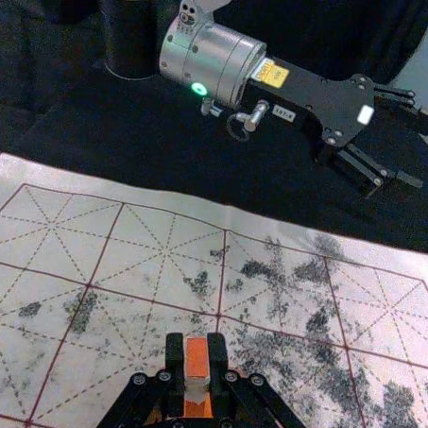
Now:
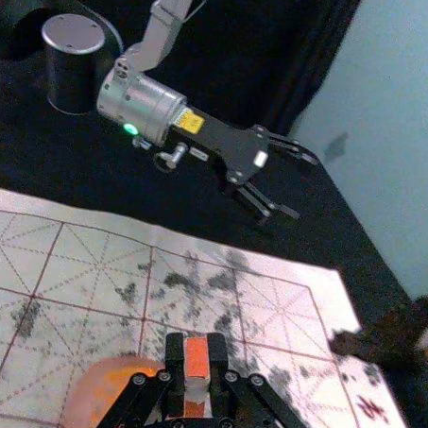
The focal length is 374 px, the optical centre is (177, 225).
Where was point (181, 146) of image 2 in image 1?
[262, 105]
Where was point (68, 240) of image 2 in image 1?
[129, 222]
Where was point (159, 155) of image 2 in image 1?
[234, 116]
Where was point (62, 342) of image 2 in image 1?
[122, 340]
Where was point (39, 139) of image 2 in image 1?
[98, 117]
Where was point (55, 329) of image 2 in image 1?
[113, 324]
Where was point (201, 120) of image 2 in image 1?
[286, 72]
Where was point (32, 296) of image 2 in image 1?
[88, 285]
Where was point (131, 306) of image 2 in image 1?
[203, 299]
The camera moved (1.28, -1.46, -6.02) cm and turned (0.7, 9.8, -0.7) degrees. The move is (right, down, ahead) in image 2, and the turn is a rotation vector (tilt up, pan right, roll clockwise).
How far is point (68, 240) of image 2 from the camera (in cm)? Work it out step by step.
In image 1: (129, 222)
Lens distortion: small
Without the rotation = (129, 222) rotated by (-0.7, -9.8, 0.7) degrees = (62, 226)
Parallax in y = 226 - 240 = -14 px
Pixels from centre = 226 - 225 = 1 px
Depth = (focal length · move down - pixels from centre · move ahead) / parallax = (374 · (-1.46) - 1 · (-6.02)) / (-14) = (-546.04 - (-6.02)) / (-14) = -540.02 / (-14) = 38.6 cm
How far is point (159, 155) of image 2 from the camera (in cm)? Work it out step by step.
In image 1: (234, 116)
Lens distortion: small
Without the rotation = (234, 116) rotated by (-0.7, -9.8, 0.7) degrees = (171, 122)
Parallax in y = 122 - 155 = -33 px
Pixels from centre = 122 - 225 = -103 px
Depth = (focal length · move down - pixels from centre · move ahead) / parallax = (374 · (-1.46) - (-103) · (-6.02)) / (-33) = (-546.04 - 620.06) / (-33) = -1166.1 / (-33) = 35.3 cm
